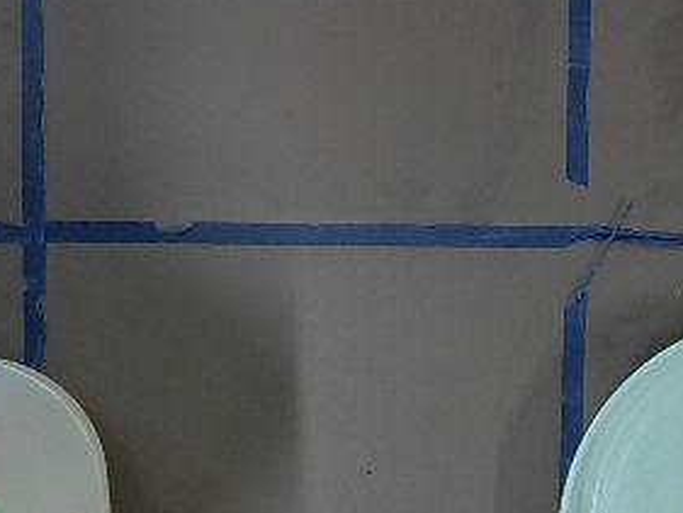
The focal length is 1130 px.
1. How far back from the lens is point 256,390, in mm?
The depth is 521 millimetres.
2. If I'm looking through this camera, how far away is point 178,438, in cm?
Estimated at 52.6 centimetres.
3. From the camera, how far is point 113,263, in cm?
Maybe 52.2 centimetres.
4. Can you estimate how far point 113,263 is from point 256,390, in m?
I get 0.086 metres.
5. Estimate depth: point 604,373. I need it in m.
Roughly 0.508 metres from the viewpoint.
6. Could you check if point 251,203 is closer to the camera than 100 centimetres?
yes
